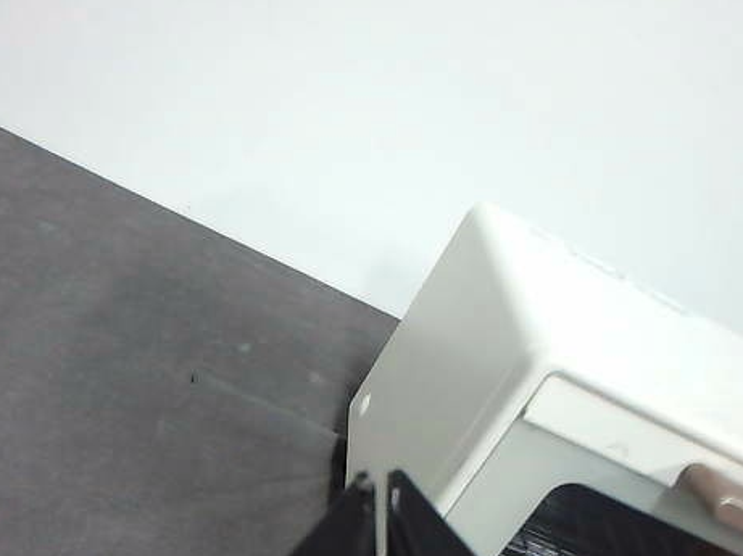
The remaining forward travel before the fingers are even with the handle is 12.3 cm.
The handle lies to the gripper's right.
